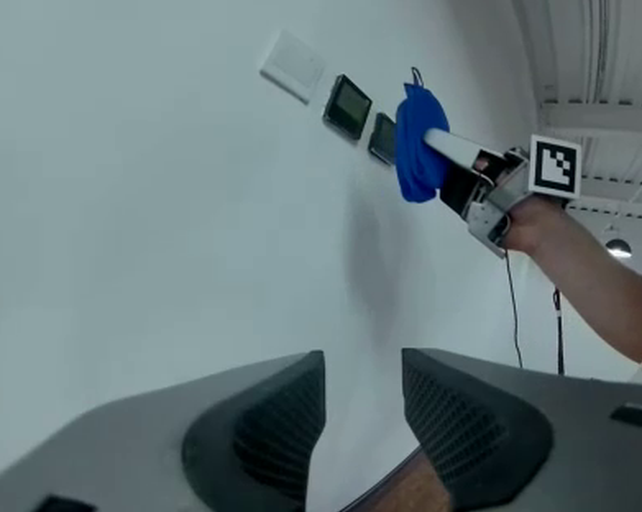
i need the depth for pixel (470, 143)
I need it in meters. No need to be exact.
0.24m
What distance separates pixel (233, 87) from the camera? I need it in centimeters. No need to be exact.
28cm
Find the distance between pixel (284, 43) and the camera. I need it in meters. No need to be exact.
0.29m
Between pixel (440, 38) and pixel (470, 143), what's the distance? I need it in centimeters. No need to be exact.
62cm
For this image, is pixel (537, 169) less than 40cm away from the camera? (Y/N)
Y
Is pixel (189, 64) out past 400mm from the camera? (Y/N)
N
